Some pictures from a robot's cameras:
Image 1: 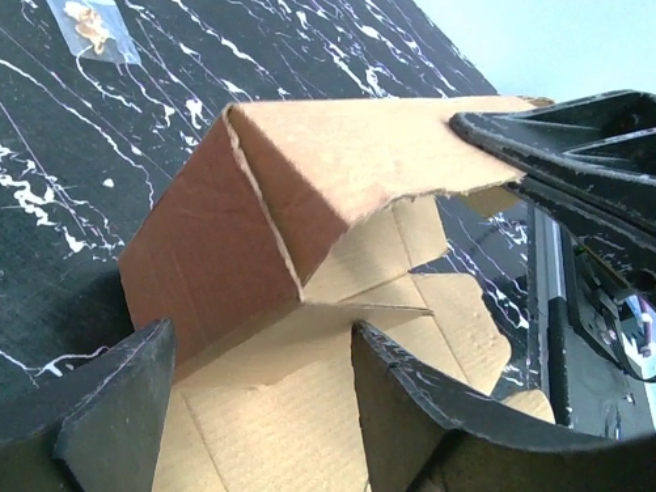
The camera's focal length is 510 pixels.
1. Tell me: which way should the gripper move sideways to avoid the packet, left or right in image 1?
right
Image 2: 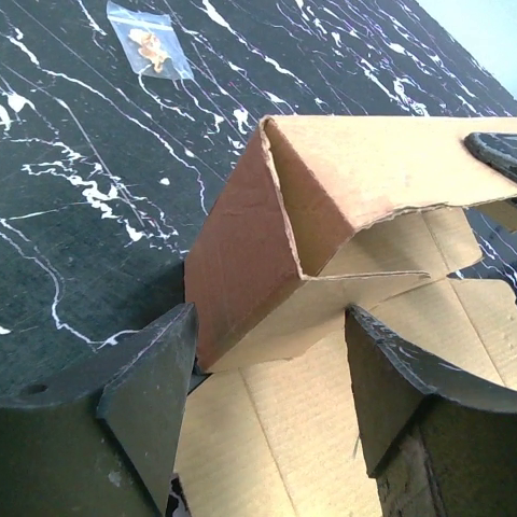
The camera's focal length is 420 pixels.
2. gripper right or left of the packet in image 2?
right
